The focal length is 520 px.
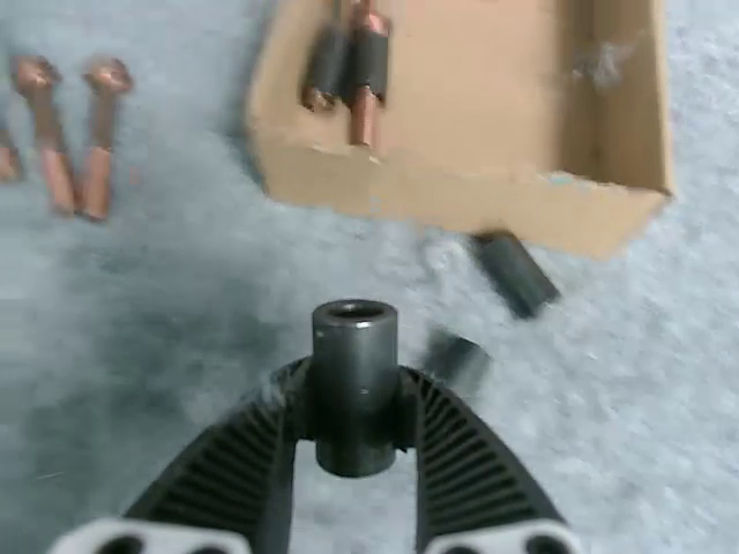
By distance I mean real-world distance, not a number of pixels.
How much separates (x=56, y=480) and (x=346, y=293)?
0.398ft

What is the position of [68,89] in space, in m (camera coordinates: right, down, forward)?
(-0.145, -0.086, 0.239)

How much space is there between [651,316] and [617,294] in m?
0.017

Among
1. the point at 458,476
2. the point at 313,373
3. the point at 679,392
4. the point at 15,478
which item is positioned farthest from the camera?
the point at 679,392

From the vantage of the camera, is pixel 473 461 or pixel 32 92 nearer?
pixel 473 461

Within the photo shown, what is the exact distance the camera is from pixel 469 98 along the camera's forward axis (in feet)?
0.854

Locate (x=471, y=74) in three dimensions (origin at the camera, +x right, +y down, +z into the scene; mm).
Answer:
(44, -104, 266)

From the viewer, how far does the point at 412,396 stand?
0.114m

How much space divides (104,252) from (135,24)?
4.92 inches

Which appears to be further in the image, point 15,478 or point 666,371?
point 666,371

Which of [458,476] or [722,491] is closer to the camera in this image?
[458,476]

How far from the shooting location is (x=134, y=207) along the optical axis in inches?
8.68

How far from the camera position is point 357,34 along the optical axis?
248 millimetres

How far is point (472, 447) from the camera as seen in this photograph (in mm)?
96

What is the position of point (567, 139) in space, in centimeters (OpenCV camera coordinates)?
(8.9, -6.8, 25.5)

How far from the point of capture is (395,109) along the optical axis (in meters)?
0.253

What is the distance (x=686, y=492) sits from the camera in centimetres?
19.8

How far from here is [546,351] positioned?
21.5 centimetres

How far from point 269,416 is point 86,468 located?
11.8cm

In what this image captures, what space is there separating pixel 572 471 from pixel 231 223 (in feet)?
0.554

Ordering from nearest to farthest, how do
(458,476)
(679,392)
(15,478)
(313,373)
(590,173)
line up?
(458,476)
(313,373)
(15,478)
(679,392)
(590,173)

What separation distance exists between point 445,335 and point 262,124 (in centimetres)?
10.7

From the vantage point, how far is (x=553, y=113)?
0.261 metres
